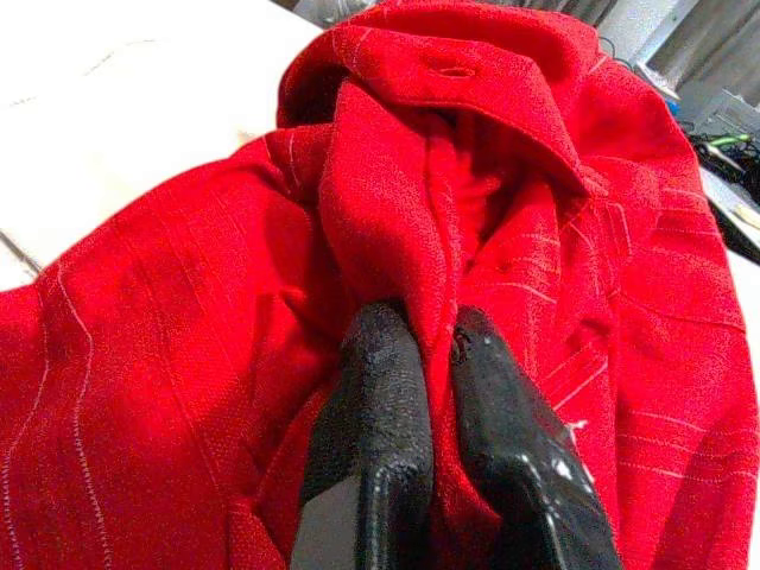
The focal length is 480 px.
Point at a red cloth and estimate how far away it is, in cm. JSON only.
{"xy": [460, 154], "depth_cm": 11.7}
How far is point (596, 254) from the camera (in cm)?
12.2
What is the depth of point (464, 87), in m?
0.115
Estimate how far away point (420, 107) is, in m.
0.118
